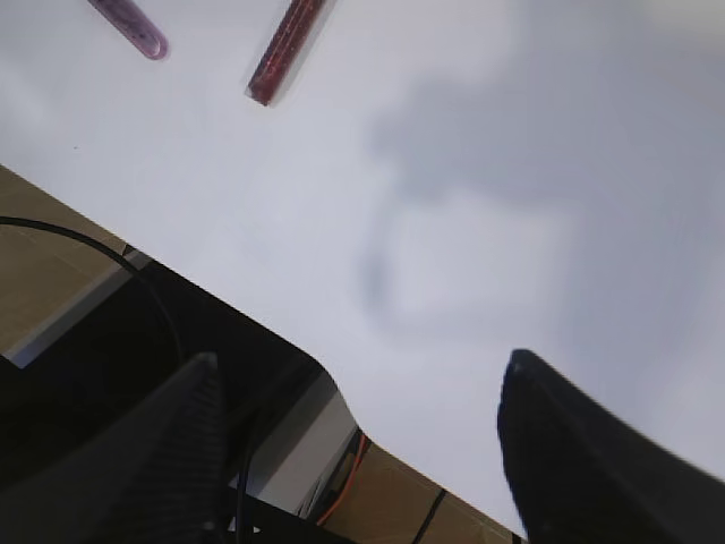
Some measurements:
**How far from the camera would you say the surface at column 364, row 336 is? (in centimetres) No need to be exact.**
32 centimetres

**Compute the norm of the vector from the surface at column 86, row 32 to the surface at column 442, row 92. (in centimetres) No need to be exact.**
21 centimetres

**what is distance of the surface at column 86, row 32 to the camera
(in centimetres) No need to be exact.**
32 centimetres

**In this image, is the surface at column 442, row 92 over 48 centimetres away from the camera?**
no

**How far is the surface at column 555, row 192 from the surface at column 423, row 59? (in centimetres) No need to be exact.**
10 centimetres

